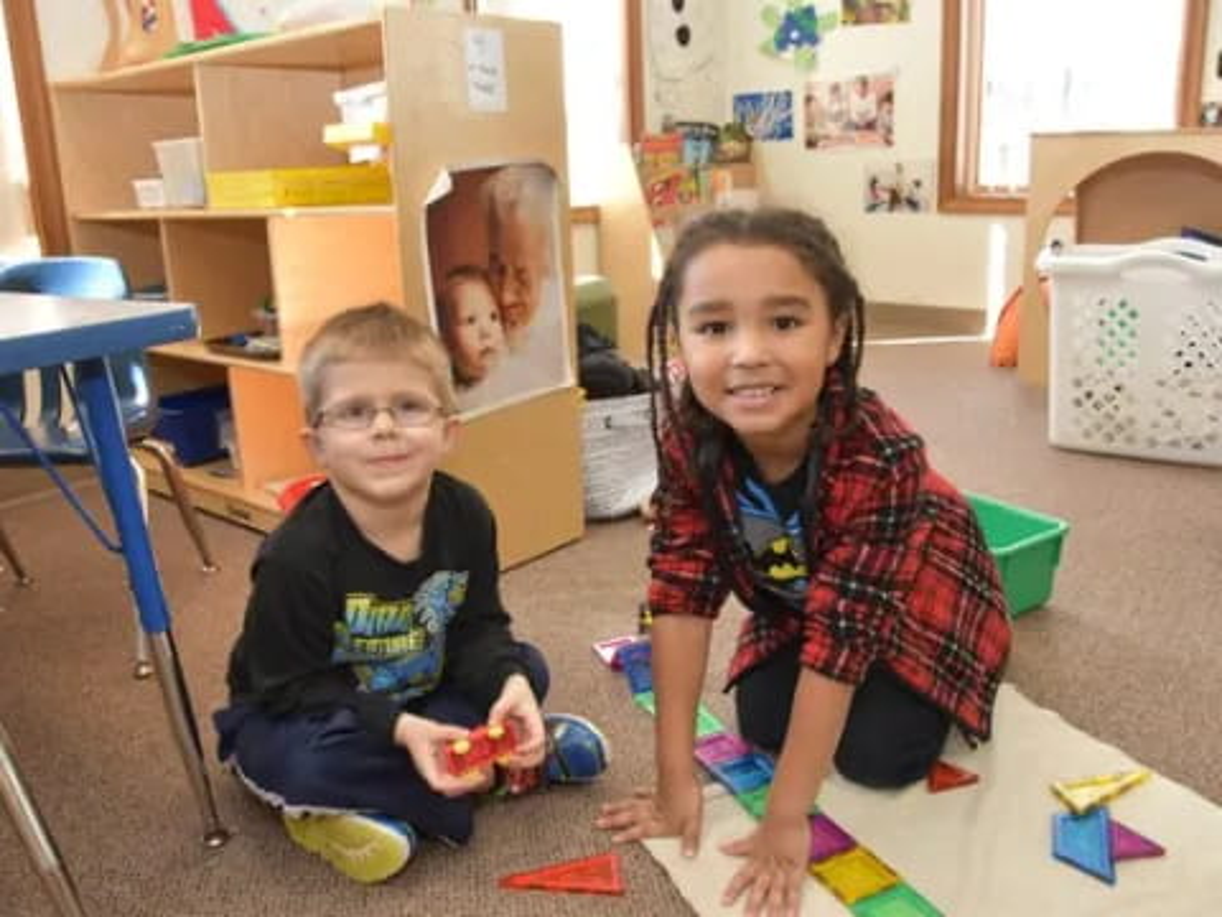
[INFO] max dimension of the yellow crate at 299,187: 0.9 feet
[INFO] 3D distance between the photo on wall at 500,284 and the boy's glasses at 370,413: 2.7 feet
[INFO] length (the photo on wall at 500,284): 1.2 feet
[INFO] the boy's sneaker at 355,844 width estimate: 0.2 feet
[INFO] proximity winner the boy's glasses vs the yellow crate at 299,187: the boy's glasses
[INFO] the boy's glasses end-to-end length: 0.5 feet
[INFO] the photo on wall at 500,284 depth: 9.2 feet
